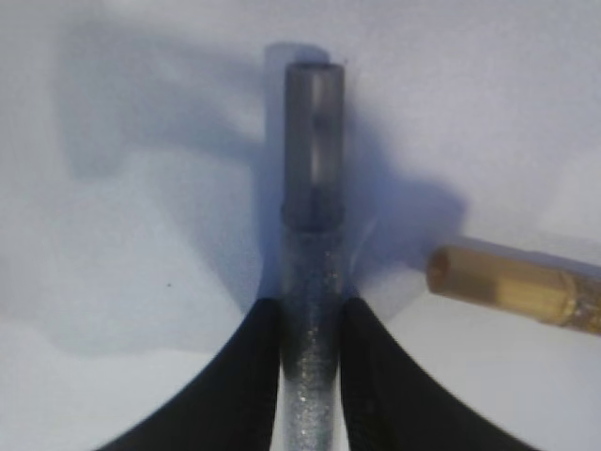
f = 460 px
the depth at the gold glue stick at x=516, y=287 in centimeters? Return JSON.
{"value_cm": 10.8}

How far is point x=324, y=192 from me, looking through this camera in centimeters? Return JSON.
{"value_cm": 9.7}

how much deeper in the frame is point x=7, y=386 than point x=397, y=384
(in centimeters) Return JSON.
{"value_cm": 4.3}

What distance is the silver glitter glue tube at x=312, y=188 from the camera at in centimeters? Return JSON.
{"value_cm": 9.6}

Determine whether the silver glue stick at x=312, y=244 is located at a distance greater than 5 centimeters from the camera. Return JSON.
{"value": true}

